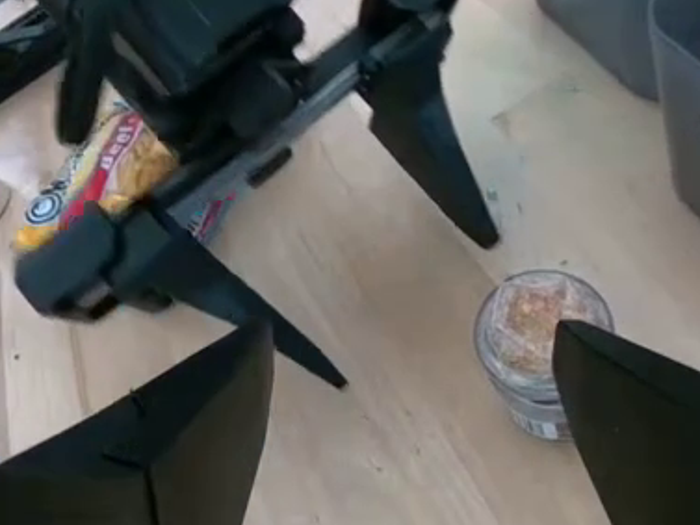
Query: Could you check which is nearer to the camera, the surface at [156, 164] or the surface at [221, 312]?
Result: the surface at [221, 312]
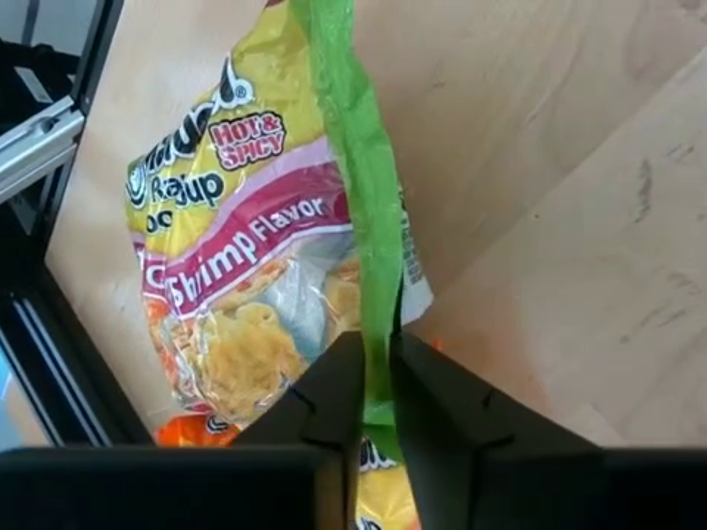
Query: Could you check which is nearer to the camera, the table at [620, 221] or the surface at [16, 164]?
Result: the table at [620, 221]
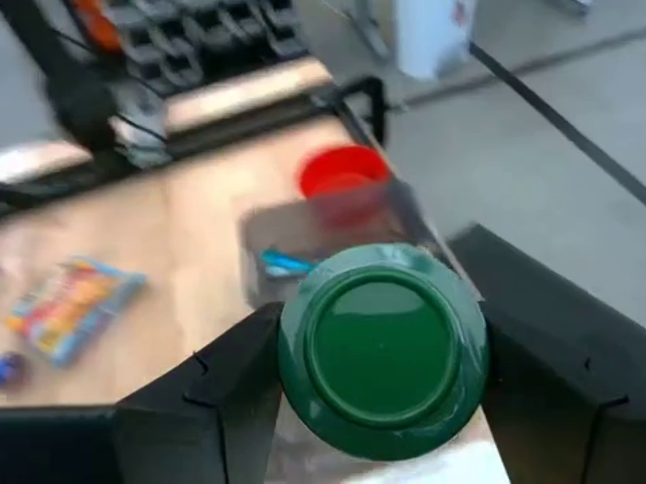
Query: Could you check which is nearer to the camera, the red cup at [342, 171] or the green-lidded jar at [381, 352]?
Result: the green-lidded jar
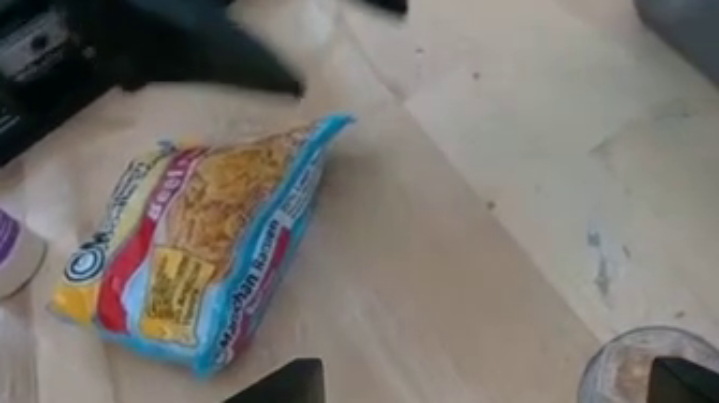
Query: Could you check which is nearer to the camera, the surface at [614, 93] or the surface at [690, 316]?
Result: the surface at [690, 316]
